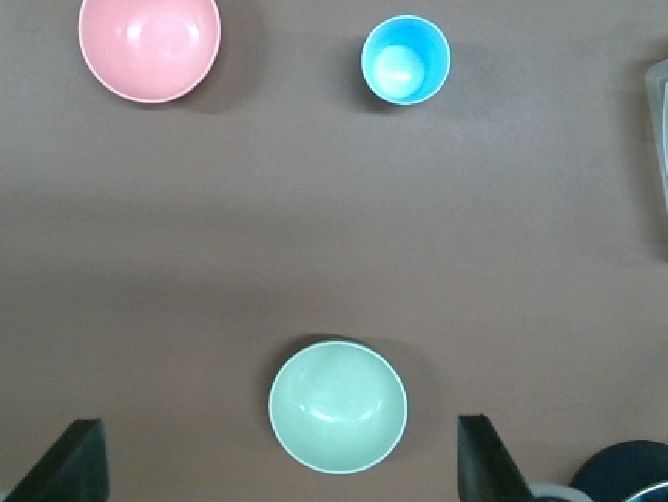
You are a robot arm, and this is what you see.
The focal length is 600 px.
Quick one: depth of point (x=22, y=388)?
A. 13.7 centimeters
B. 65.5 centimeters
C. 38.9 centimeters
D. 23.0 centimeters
B. 65.5 centimeters

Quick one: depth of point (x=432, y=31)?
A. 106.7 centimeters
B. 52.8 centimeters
B. 52.8 centimeters

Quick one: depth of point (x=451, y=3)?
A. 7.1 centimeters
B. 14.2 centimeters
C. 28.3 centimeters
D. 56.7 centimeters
D. 56.7 centimeters

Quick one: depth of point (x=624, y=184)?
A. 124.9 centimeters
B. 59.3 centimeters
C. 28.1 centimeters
B. 59.3 centimeters

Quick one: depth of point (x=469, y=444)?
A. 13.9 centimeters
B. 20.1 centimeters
A. 13.9 centimeters

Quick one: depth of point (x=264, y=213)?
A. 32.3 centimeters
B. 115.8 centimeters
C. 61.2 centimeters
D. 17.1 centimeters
C. 61.2 centimeters

